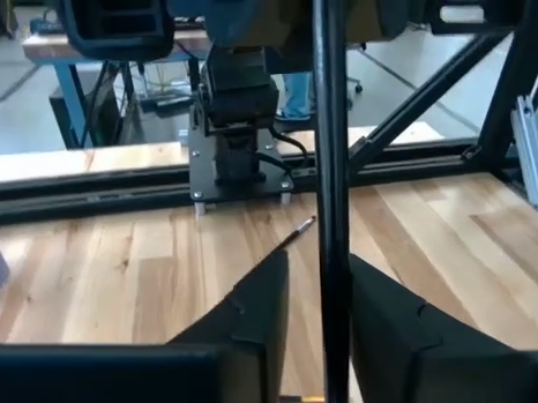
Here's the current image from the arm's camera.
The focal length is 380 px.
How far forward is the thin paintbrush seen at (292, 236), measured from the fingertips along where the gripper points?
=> 29.0 centimeters
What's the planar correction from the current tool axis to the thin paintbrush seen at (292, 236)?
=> 0.1 centimeters to the right and 11.5 centimeters down
